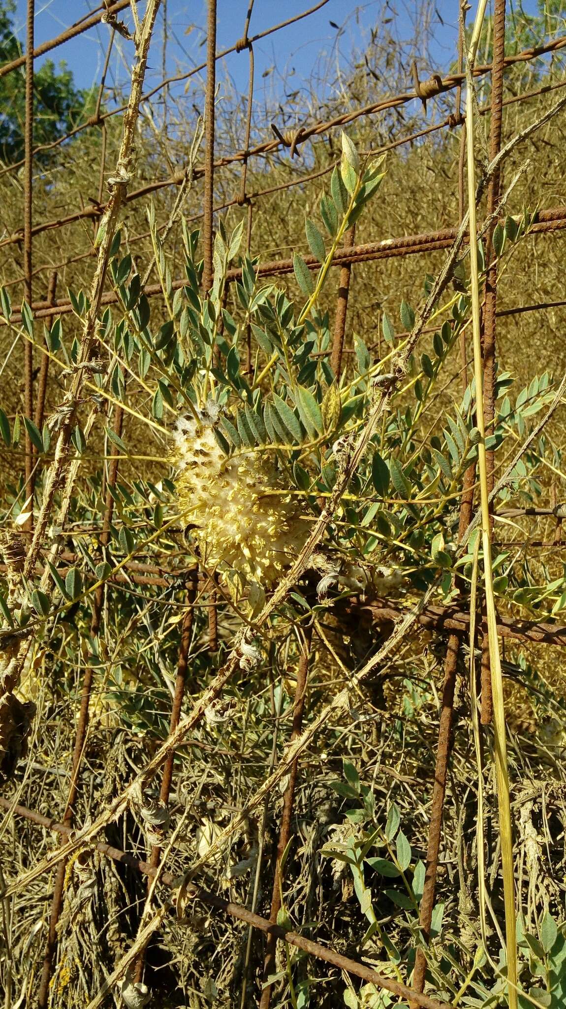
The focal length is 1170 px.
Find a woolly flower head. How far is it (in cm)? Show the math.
Location: (235, 502)
Edges: (179, 418), (282, 573)
Apparent size = sqrt((282 - 179)**2 + (573 - 418)**2) = 186 px
Physical size ~ 7.5 cm
Depth = focal length * physical size / apparent size = 1170 * 7.5 / 186 = 47.2 cm
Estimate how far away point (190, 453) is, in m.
0.47
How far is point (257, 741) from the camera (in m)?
0.58
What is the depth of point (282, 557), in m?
0.47
